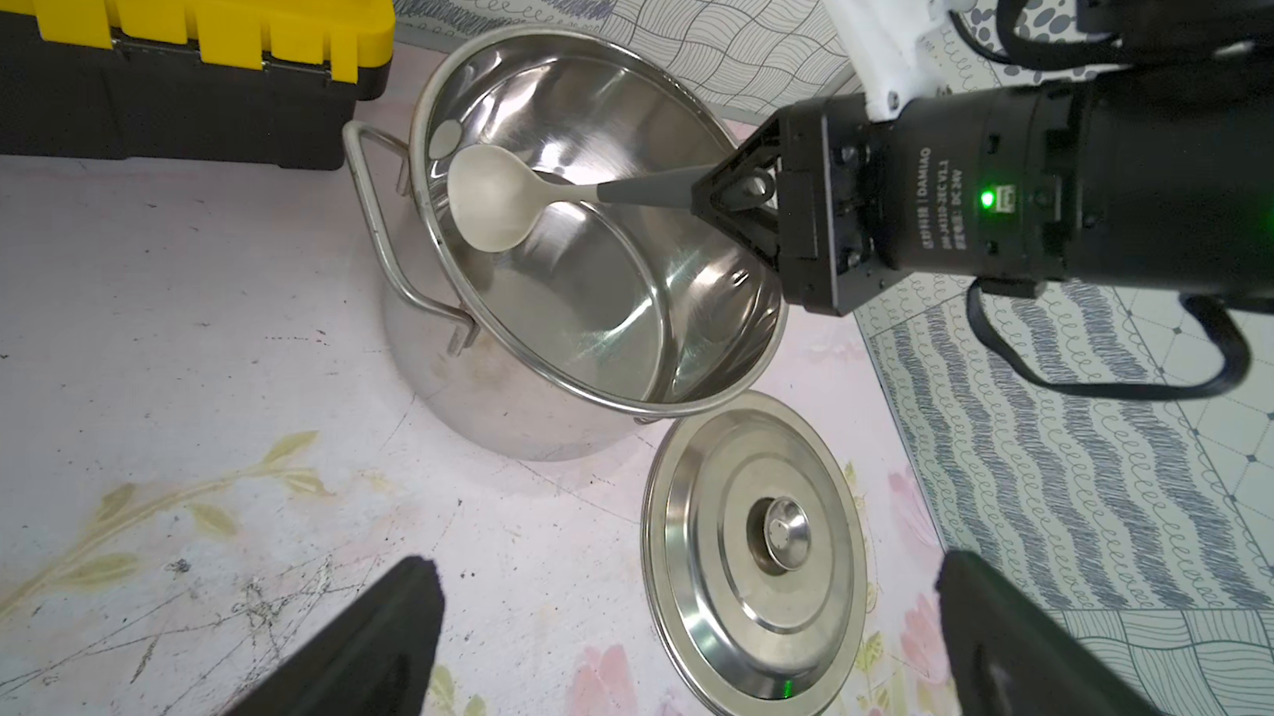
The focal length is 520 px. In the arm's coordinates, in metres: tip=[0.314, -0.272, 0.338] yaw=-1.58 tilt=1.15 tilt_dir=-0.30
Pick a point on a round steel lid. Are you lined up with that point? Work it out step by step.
Round steel lid: pixel (753, 537)
Where the gripper would land if lowered vertically: (406, 643)
Gap right in the picture ≈ 0.263 m
Gap up in the picture ≈ 0.078 m
Picture right, in the arm's axes = (cos(yaw), sin(yaw)) = (cos(-1.58), sin(-1.58)) = (-0.009, -1.000)
Picture up, in the arm's axes = (-sin(yaw), cos(yaw)) = (1.000, -0.009)
Move = gap right * picture right + gap up * picture up = 0.263 * (-0.009, -1.000) + 0.078 * (1.000, -0.009) = (0.076, -0.264) m
Target = tip + move = (0.314, -0.272) + (0.076, -0.264) = (0.390, -0.536) m
Distance to move = sqrt(0.076^2 + (-0.264)^2) = 0.275 m
Lined up (within 0.02 m)? 0.275 >= 0.02, so no
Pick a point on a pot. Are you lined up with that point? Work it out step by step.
Pot: pixel (602, 330)
Where the gripper would land if lowered vertically: (406, 643)
Gap right in the picture ≈ 0.101 m
Gap up in the picture ≈ 0.229 m
Picture right, in the arm's axes = (cos(yaw), sin(yaw)) = (cos(-1.58), sin(-1.58)) = (-0.009, -1.000)
Picture up, in the arm's axes = (-sin(yaw), cos(yaw)) = (1.000, -0.009)
Move = gap right * picture right + gap up * picture up = 0.101 * (-0.009, -1.000) + 0.229 * (1.000, -0.009) = (0.228, -0.103) m
Target = tip + move = (0.314, -0.272) + (0.228, -0.103) = (0.542, -0.375) m
Distance to move = sqrt(0.228^2 + (-0.103)^2) = 0.250 m
Lined up (within 0.02 m)? 0.250 >= 0.02, so no
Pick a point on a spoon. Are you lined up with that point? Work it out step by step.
Spoon: pixel (498, 193)
Where the gripper would land if lowered vertically: (406, 643)
Gap right in the picture ≈ -0.022 m (as if seen from straight overhead; perspective puts the point's pixel right of the landing spot)
Gap up in the picture ≈ 0.262 m
Picture right, in the arm's axes = (cos(yaw), sin(yaw)) = (cos(-1.58), sin(-1.58)) = (-0.009, -1.000)
Picture up, in the arm's axes = (-sin(yaw), cos(yaw)) = (1.000, -0.009)
Move = gap right * picture right + gap up * picture up = -0.022 * (-0.009, -1.000) + 0.262 * (1.000, -0.009) = (0.262, 0.020) m
Target = tip + move = (0.314, -0.272) + (0.262, 0.020) = (0.576, -0.252) m
Distance to move = sqrt(0.262^2 + 0.020^2) = 0.263 m
Lined up (within 0.02 m)? 0.263 >= 0.02, so no
